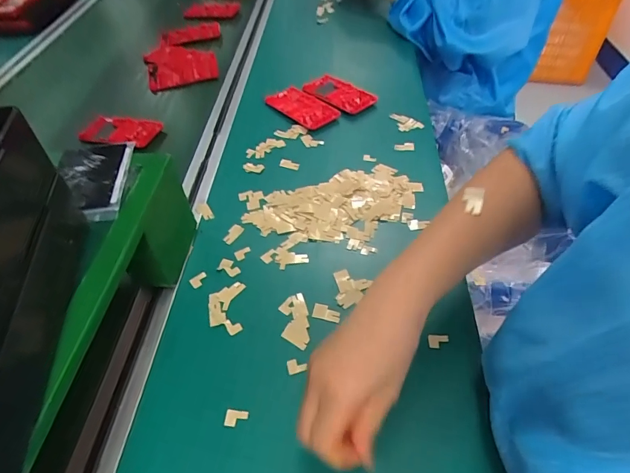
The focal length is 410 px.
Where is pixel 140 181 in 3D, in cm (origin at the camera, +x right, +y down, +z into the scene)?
(-16.4, -5.1, 38.4)

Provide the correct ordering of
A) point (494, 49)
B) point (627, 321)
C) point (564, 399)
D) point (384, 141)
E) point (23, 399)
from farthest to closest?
point (494, 49) → point (384, 141) → point (23, 399) → point (564, 399) → point (627, 321)

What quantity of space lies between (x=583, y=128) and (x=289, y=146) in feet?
1.245

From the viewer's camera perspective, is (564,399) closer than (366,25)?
Yes

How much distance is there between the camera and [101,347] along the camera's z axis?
39.8cm

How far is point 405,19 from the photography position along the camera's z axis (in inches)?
30.65

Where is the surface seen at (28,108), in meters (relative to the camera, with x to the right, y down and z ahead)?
(-0.582, -0.259, 0.829)

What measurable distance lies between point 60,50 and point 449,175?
0.889 metres

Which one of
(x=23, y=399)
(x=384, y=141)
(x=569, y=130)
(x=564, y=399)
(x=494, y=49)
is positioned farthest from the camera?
(x=494, y=49)

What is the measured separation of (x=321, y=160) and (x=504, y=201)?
0.301 metres

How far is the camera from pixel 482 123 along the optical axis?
2.831 feet

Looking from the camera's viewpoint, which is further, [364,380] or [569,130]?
[569,130]

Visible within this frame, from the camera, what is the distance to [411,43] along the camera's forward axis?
31.48 inches

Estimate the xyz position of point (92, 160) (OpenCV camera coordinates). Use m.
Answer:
(-0.217, -0.074, 0.398)

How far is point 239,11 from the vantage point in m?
1.031

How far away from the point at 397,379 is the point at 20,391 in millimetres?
321

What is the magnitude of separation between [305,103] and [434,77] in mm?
356

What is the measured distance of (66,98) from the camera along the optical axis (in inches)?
36.03

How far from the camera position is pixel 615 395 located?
207 millimetres

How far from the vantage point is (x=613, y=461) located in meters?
0.196

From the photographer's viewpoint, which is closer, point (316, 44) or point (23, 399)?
point (23, 399)

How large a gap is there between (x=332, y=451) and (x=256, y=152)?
0.418m

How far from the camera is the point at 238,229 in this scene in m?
0.479
